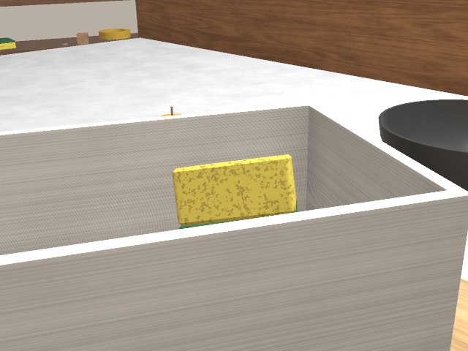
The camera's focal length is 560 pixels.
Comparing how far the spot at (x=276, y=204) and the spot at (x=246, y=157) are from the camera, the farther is the spot at (x=246, y=157).
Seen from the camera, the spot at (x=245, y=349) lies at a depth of 27.9 cm.
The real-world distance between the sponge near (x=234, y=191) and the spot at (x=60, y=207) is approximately 17.7 cm.
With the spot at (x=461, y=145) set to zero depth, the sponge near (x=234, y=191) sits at -33.9 cm.
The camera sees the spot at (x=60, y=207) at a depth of 42.6 cm.
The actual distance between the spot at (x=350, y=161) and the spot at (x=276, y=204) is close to 10.7 cm.
